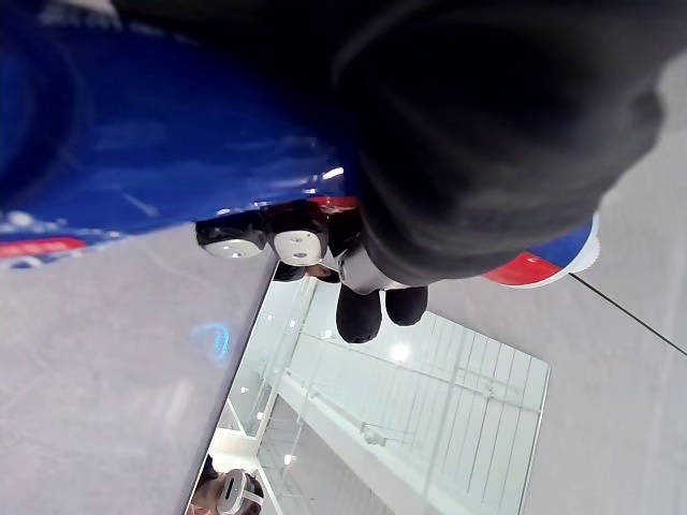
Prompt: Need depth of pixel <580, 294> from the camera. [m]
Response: 0.719

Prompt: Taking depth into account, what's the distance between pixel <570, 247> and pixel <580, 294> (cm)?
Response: 69.8

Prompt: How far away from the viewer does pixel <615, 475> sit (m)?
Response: 0.682

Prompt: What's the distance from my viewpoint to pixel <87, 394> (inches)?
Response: 11.0

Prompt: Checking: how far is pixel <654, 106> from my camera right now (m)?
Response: 0.054

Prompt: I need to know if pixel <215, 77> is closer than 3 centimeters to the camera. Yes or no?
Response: No.

